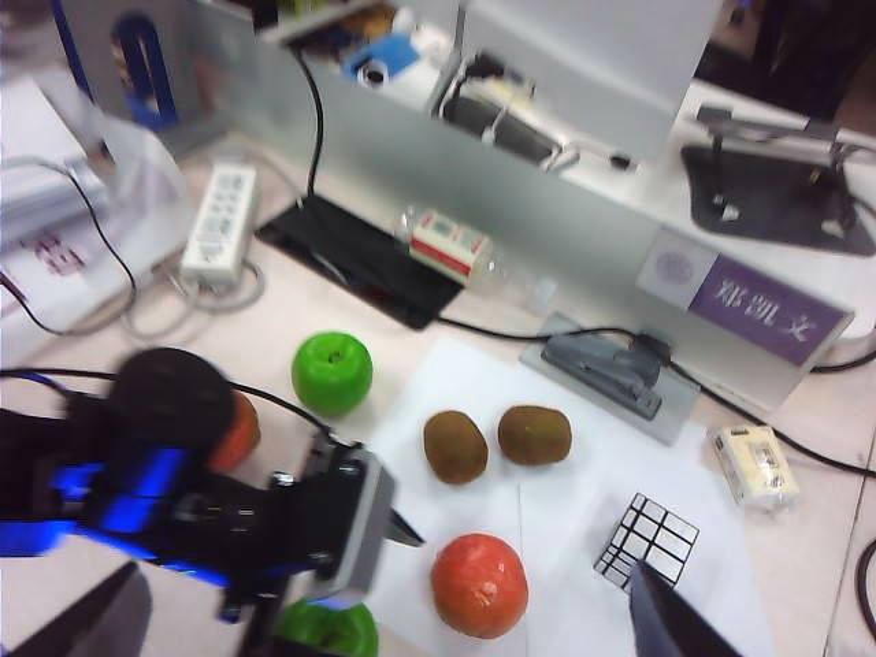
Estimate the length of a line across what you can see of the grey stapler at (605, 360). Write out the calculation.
True size: about 10.9 cm
Opposite edges: (561, 335), (652, 387)
Size in pixels = sqrt((652 - 561)^2 + (387 - 335)^2) = 105 px
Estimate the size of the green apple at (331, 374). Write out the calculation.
True size: about 8.1 cm
Opposite edges: (331, 331), (331, 415)
Size in pixels = 415 - 331 = 84 px
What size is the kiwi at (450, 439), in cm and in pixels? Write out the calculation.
True size: about 6.8 cm
Opposite edges: (437, 413), (470, 479)
Size in pixels = sqrt((470 - 437)^2 + (479 - 413)^2) = 74 px
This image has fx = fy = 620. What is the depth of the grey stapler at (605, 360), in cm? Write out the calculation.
Distance from the camera = focal length * true size / size in pixels = 620 * 10.9 / 105 = 64.4 cm
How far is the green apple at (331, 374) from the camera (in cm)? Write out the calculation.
Distance from the camera = focal length * true size / size in pixels = 620 * 8.1 / 84 = 59.8 cm
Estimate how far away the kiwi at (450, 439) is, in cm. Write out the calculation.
Distance from the camera = focal length * true size / size in pixels = 620 * 6.8 / 74 = 57.0 cm
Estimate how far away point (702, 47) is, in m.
0.622
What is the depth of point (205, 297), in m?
0.718
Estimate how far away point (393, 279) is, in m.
0.750
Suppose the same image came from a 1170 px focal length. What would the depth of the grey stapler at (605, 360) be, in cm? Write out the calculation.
Distance from the camera = focal length * true size / size in pixels = 1170 * 10.9 / 105 = 121.5 cm
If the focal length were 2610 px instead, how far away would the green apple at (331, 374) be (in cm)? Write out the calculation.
Distance from the camera = focal length * true size / size in pixels = 2610 * 8.1 / 84 = 251.7 cm
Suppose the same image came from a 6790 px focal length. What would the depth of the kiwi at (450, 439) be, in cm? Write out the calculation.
Distance from the camera = focal length * true size / size in pixels = 6790 * 6.8 / 74 = 623.9 cm
